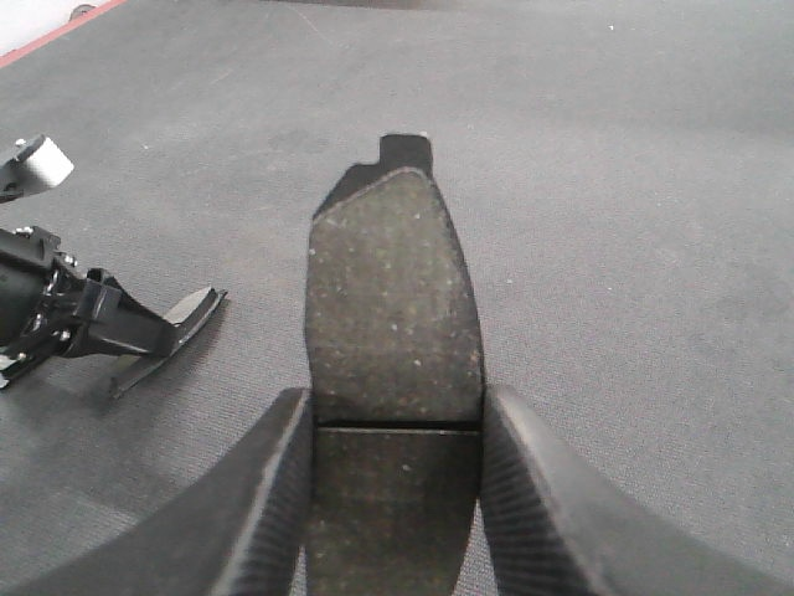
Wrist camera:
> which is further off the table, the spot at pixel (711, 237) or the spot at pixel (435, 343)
The spot at pixel (435, 343)
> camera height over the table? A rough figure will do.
13 inches
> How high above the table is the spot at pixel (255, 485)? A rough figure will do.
10 inches
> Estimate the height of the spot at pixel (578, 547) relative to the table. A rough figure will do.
10 inches
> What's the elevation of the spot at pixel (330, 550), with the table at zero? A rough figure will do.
8 inches
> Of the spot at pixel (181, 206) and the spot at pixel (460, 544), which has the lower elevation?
The spot at pixel (181, 206)
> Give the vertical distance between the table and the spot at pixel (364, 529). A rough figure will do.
8 inches
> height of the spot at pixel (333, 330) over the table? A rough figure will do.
9 inches
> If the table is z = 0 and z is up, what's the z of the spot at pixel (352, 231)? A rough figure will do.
10 inches
